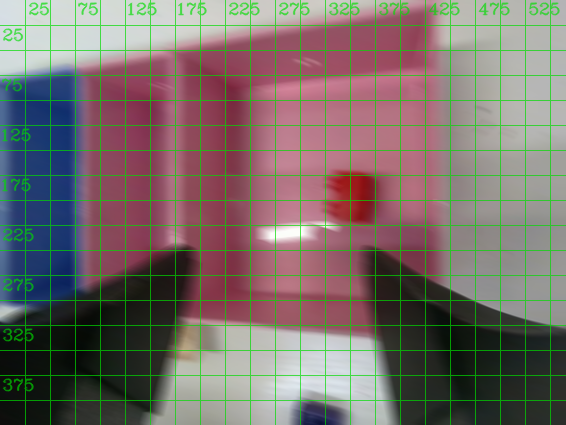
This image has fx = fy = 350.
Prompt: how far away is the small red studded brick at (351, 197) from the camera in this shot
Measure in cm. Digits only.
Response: 21.7

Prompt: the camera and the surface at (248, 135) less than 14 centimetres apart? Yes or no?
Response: No

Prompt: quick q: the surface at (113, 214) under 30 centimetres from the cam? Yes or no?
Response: Yes

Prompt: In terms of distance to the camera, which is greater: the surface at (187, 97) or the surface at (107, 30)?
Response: surface at (107, 30)

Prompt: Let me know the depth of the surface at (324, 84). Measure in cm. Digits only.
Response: 25.3

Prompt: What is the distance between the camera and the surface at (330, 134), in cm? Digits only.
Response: 25.2

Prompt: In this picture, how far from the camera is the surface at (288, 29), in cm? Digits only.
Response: 18.6

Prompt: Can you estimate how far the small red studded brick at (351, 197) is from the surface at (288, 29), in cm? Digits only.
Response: 10.2

